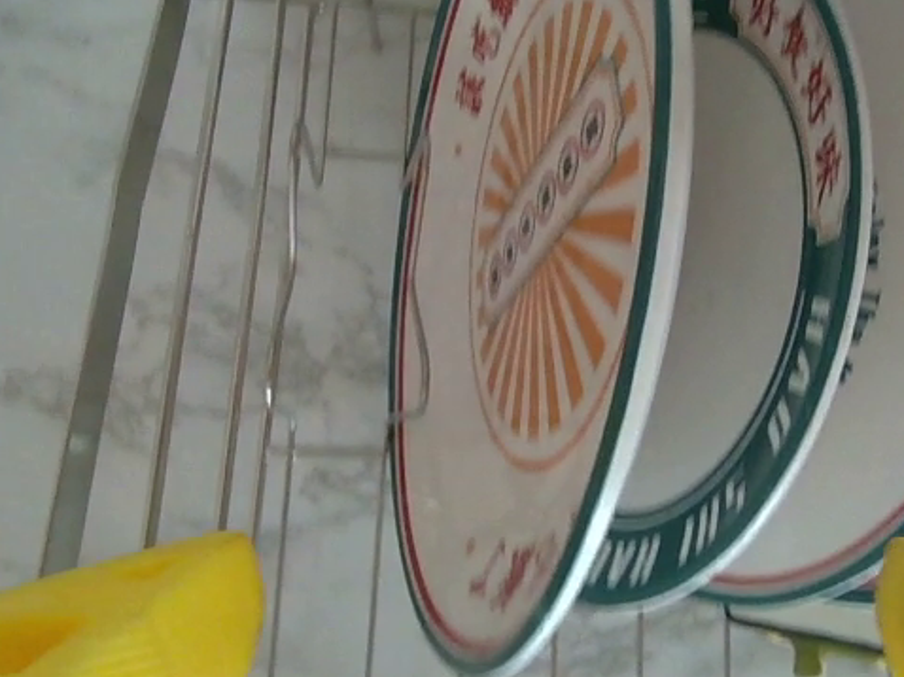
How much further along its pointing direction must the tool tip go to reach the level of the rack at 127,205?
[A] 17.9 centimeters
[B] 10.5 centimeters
B
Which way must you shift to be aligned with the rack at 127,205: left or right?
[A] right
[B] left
B
